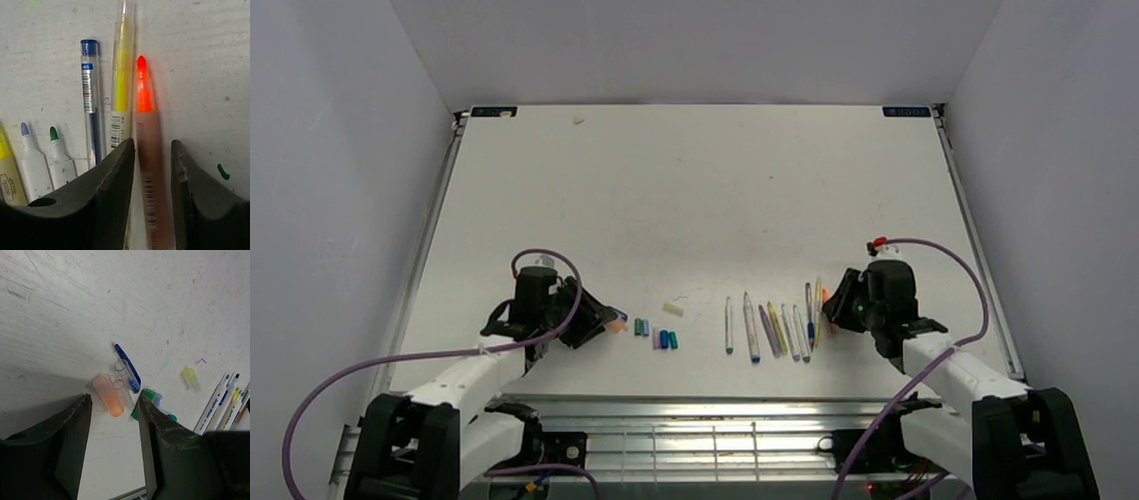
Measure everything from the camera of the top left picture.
From where the picture was taken, the orange pen at 149,187 is about 15.5 centimeters away.
Point 100,17 has a depth from the camera of 15.8 centimeters.
A straight line from the orange pen at 149,187 to point 145,182 would be 0.3 centimeters long.
